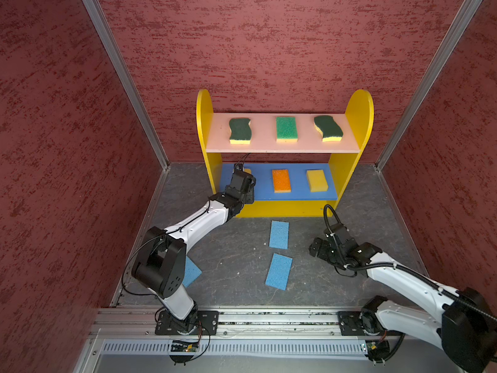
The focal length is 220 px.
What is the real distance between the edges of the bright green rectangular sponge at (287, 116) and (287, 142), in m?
0.111
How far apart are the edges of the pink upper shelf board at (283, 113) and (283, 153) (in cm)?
16.5
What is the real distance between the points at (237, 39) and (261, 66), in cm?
12.4
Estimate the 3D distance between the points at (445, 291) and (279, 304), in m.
0.515
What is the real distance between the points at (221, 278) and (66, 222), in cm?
52.4
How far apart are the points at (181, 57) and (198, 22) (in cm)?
14.2
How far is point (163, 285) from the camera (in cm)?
45.5
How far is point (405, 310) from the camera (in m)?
0.583
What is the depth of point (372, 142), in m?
1.161
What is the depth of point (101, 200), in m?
0.793
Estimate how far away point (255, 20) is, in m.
0.744
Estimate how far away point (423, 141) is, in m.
0.943
